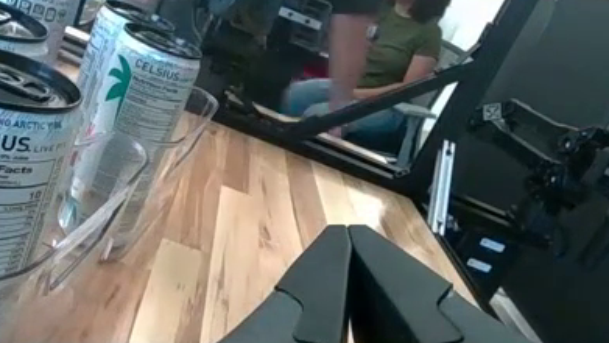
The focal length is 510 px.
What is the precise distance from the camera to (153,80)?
321mm

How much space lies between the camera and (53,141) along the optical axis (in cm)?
17.8

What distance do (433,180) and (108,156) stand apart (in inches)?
22.93

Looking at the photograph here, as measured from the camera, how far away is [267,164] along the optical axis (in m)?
0.678

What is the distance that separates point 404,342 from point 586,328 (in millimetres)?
2707

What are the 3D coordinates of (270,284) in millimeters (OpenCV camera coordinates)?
(-29, 96, 431)

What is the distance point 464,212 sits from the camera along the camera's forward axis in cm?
85.1

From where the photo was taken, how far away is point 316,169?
0.746 metres

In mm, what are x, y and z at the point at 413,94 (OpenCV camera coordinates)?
(165, -117, 761)

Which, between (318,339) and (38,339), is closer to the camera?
(318,339)

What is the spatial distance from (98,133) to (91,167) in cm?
2.4

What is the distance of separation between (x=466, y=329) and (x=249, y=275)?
380mm

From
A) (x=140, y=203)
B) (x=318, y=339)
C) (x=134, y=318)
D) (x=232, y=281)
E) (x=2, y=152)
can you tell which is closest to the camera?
(x=318, y=339)

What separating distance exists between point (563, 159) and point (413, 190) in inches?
10.13

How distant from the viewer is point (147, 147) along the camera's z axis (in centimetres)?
34.2

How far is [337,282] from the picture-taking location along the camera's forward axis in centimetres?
7.7

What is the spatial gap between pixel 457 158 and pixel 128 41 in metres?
0.668

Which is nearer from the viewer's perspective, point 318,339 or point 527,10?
point 318,339

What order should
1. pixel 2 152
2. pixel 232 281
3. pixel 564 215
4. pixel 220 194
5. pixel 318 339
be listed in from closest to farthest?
pixel 318 339 → pixel 2 152 → pixel 232 281 → pixel 220 194 → pixel 564 215

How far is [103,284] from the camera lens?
343 millimetres

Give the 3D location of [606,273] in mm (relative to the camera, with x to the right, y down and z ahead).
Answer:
(1411, 475, 2339)

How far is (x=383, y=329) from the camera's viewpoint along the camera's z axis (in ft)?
0.251
